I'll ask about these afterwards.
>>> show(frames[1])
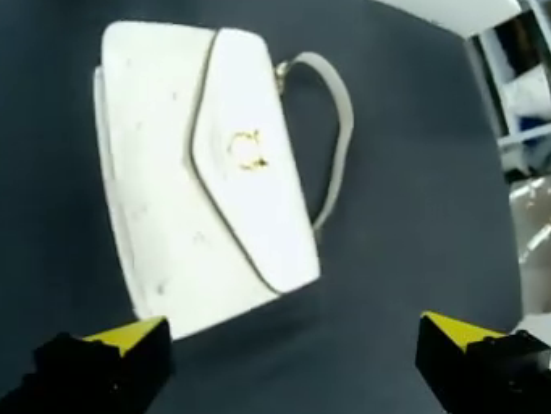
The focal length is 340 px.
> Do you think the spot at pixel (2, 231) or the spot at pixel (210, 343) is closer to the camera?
spot at pixel (2, 231)
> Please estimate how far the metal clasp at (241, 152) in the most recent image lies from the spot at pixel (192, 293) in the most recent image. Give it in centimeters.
9.4
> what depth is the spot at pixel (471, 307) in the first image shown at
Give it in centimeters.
43.4
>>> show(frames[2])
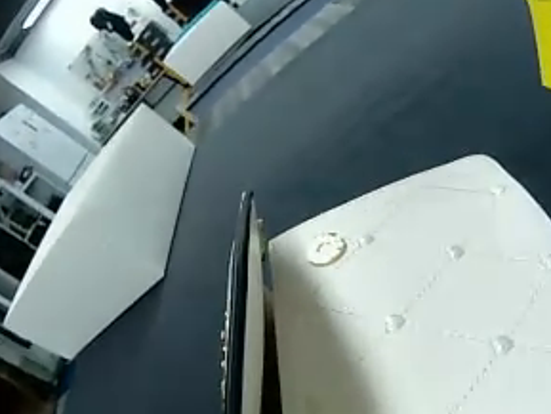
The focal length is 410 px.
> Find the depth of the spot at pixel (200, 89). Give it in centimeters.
129.2
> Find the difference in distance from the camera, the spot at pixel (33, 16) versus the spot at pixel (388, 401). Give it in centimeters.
436.2
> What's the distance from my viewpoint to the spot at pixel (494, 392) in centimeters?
10.0
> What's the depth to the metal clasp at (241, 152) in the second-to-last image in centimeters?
22.0
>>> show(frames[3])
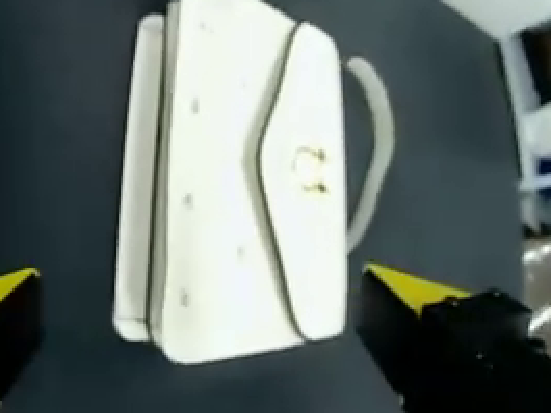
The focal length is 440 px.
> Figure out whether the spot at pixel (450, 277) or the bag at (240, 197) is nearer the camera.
bag at (240, 197)
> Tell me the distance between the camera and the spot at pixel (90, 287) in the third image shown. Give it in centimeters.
22.7
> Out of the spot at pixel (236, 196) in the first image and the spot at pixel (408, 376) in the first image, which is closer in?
spot at pixel (236, 196) in the first image
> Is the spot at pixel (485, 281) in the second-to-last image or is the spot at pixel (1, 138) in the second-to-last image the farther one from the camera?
spot at pixel (1, 138) in the second-to-last image
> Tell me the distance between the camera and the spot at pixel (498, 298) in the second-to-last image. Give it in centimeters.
13.2
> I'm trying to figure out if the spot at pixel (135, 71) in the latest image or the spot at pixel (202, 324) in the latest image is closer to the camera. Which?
spot at pixel (202, 324) in the latest image
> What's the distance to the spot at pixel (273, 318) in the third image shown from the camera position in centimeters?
23.1
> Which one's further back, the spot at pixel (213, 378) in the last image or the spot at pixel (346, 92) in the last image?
spot at pixel (346, 92) in the last image
